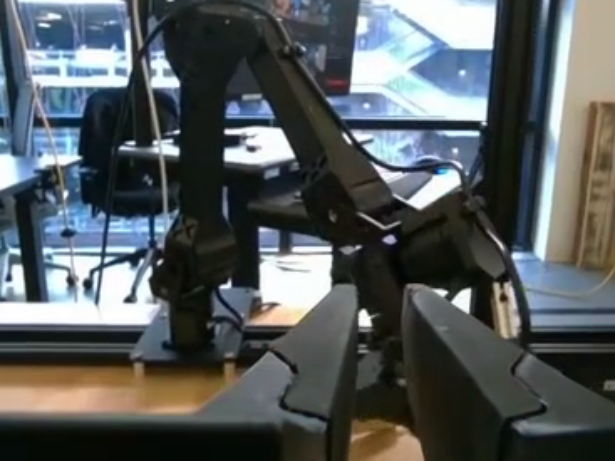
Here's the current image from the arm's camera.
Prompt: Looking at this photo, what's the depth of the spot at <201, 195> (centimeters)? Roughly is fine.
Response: 61 centimeters

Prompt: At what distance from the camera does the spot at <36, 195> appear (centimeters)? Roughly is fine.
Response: 224 centimeters

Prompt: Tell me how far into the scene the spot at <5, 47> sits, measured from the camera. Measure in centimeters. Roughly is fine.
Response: 319 centimeters

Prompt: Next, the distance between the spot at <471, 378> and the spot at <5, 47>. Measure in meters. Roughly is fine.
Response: 3.76 meters

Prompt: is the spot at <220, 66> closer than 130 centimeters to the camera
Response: Yep

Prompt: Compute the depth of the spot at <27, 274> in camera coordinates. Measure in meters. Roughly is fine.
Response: 2.33 meters

